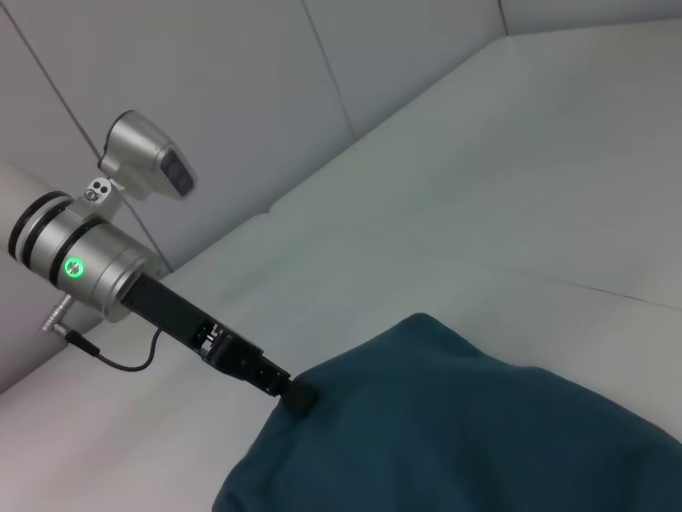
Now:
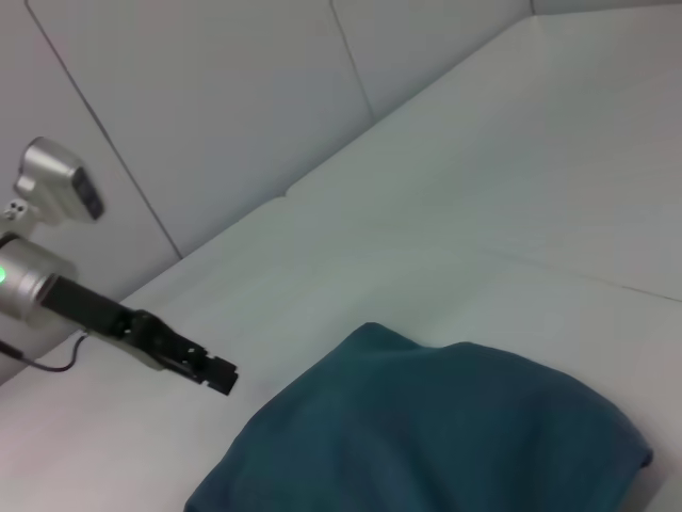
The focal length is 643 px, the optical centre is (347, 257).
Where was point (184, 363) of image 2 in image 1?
moved
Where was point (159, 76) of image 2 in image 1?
[145, 96]
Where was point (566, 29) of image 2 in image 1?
[538, 48]
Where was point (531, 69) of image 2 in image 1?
[504, 87]
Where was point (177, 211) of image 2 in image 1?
[164, 227]
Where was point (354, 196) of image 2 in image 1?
[336, 210]
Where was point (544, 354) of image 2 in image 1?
[515, 355]
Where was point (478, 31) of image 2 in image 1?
[455, 51]
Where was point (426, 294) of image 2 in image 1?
[405, 302]
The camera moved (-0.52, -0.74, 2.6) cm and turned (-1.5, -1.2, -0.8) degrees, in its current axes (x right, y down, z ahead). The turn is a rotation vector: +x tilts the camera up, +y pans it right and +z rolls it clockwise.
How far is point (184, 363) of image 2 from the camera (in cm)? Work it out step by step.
Match in image 1: it moved, so can't triangulate
Depth ~ 47.2 cm
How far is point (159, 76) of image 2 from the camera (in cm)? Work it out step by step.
Match in image 1: (145, 96)
Lens distortion: small
Without the rotation = (145, 96) rotated by (1.5, 1.2, 0.8) degrees = (161, 76)
Parallax in x = 161 - 159 = 2 px, too small to triangulate
Depth ~ 82.6 cm
